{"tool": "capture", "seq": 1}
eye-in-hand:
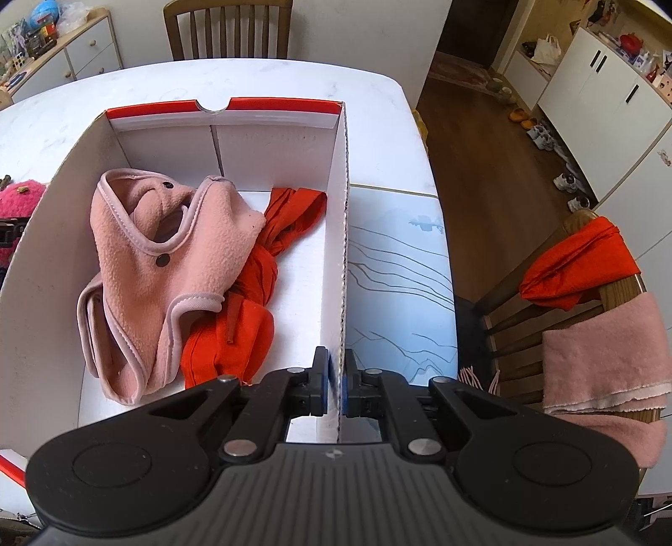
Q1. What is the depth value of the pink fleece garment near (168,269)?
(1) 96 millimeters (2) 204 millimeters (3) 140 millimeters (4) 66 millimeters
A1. 2

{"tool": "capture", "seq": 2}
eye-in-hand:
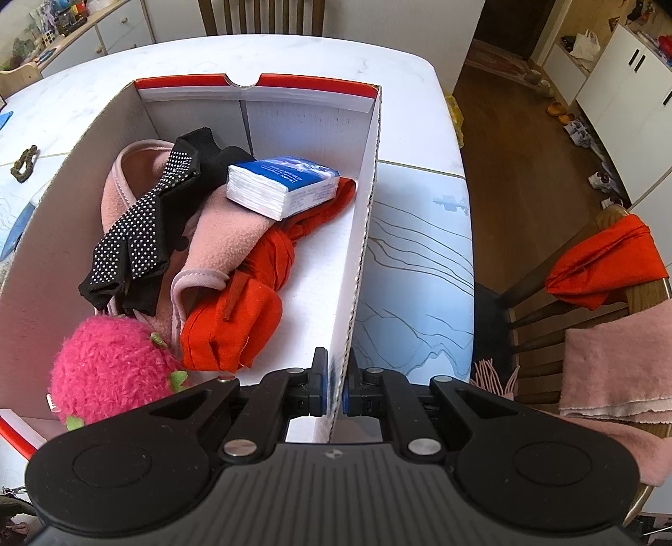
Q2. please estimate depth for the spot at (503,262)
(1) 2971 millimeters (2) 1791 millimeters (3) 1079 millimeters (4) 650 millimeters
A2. 3

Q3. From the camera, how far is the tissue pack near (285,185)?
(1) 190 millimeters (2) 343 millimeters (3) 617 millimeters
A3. 1

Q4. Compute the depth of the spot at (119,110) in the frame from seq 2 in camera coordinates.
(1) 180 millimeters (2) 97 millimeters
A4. 1

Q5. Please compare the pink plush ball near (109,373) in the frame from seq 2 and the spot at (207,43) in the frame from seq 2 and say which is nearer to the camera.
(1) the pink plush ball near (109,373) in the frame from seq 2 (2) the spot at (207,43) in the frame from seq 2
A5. 1

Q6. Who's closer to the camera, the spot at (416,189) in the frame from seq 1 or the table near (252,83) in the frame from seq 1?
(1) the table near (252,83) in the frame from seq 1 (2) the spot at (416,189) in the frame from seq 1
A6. 2

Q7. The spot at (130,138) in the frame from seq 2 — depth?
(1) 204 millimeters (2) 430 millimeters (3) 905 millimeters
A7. 1

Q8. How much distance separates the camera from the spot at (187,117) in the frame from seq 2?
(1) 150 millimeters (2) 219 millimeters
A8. 2

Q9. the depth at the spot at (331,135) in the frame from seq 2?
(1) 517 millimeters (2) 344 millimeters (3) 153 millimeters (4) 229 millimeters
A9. 4

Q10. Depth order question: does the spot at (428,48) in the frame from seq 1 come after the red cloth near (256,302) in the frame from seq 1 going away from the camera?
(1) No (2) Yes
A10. 2

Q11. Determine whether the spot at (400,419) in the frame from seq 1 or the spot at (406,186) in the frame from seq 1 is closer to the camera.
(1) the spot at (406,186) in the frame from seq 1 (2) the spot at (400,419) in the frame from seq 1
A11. 2

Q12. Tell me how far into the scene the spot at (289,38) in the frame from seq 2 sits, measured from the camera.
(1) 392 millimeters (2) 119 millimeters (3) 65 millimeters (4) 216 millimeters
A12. 1

